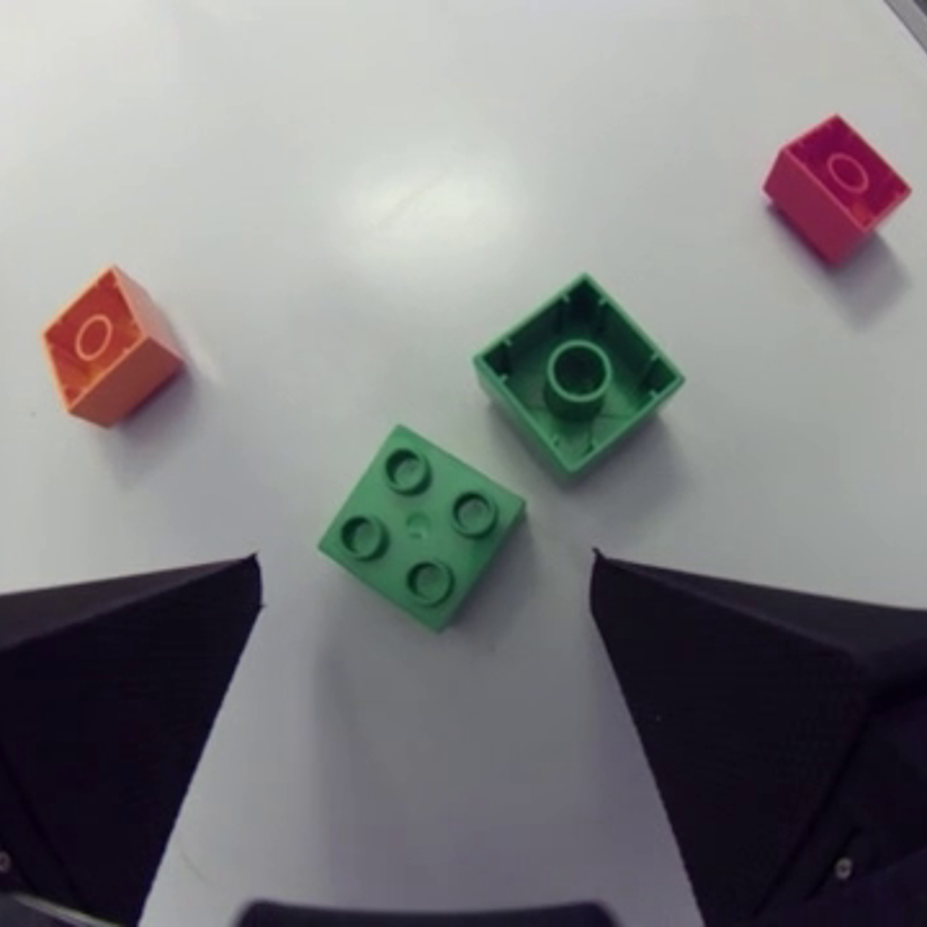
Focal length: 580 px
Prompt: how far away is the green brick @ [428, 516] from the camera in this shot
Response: 11.5 cm.

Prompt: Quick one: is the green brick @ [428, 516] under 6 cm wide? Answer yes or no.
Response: Yes.

